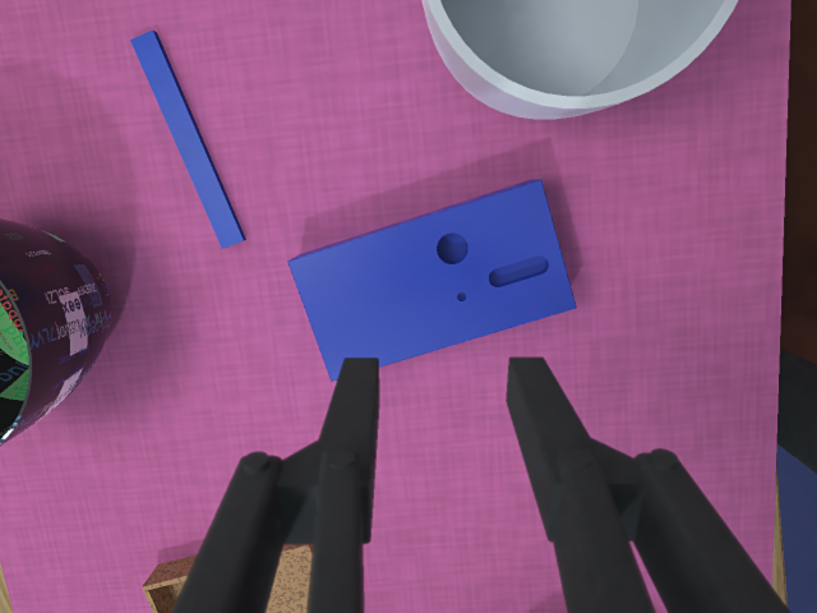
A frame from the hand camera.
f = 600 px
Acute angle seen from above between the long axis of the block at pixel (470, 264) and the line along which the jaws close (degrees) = 18°
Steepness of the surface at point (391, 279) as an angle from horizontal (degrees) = 0°
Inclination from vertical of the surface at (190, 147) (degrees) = 90°
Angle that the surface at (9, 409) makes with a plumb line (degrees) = 12°
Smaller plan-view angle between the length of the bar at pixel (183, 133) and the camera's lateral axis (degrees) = 69°
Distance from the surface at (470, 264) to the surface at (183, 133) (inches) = 6 inches
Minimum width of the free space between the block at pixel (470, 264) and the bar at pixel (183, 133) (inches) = 1 inch
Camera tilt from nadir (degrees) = 12°
